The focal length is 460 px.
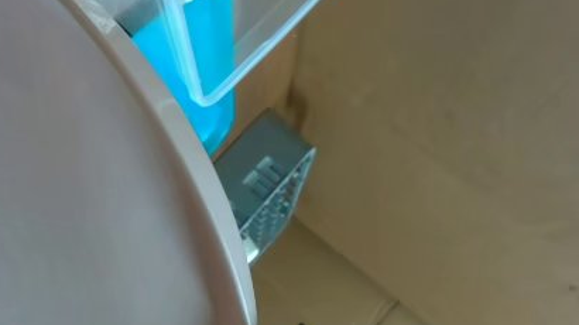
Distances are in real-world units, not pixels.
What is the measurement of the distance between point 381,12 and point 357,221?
0.57m

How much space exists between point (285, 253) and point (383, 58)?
78.7cm

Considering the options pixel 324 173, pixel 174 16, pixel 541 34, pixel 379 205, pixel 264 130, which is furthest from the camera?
pixel 324 173

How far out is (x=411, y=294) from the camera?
3.737ft

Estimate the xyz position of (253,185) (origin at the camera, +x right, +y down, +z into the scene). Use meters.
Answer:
(-0.058, 0.038, 0.725)

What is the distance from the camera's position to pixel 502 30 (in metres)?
0.45

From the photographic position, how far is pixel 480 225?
0.71 metres

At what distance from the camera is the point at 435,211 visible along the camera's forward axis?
2.522 feet

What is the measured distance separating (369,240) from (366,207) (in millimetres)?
157

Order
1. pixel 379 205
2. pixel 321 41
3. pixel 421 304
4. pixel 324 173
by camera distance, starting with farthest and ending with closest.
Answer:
pixel 421 304 > pixel 324 173 > pixel 379 205 > pixel 321 41

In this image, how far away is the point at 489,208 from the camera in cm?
66.4

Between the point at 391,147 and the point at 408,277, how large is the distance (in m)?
0.47

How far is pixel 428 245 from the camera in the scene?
0.88 metres

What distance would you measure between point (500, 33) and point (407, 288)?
814 millimetres

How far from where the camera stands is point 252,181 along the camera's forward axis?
0.73m

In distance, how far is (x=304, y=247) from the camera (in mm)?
1277

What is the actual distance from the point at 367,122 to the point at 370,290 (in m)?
0.68

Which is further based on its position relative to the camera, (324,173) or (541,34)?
(324,173)

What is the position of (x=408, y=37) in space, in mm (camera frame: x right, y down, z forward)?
(133, -139, 537)

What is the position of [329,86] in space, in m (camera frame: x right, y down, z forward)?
(0.060, -0.114, 0.716)

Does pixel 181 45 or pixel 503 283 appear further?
pixel 503 283

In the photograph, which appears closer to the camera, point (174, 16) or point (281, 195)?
point (174, 16)

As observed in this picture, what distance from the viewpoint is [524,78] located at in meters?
0.47
